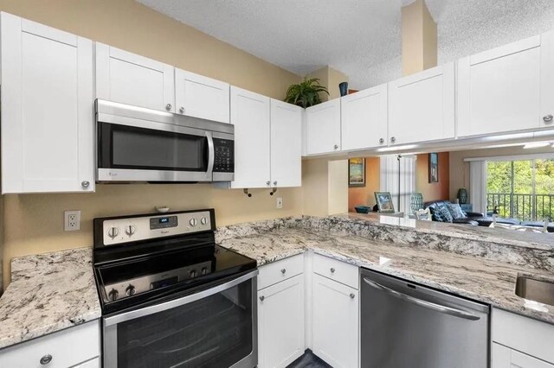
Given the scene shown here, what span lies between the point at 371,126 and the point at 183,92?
4.58ft

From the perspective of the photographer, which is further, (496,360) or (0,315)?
(496,360)

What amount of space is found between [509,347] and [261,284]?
125cm

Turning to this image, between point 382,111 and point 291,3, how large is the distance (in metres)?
1.01

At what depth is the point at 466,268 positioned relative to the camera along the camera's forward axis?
141cm

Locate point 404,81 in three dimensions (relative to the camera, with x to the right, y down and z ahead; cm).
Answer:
(89, -72, 165)

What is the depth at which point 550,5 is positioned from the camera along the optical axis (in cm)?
169

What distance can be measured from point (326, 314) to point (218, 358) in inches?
34.0

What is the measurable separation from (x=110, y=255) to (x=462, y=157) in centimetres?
827

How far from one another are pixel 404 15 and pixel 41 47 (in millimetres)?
2225

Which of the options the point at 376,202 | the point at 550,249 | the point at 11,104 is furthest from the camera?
the point at 376,202

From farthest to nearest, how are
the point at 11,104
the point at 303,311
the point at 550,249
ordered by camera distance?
the point at 303,311
the point at 550,249
the point at 11,104

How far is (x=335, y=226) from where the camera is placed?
2375 mm

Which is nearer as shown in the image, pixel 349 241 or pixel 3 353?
pixel 3 353

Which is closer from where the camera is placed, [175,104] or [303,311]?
[175,104]

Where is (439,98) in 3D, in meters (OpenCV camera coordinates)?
(1.03, -0.54, 1.50)

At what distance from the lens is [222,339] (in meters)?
1.34

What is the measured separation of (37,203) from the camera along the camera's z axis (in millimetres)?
1327

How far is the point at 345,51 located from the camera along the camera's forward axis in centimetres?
226

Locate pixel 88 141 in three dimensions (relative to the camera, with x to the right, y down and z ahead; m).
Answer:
(-0.98, -0.22, 1.22)

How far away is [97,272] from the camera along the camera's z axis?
1297 mm

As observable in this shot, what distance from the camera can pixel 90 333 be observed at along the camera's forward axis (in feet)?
3.06

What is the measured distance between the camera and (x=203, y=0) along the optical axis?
1635 mm
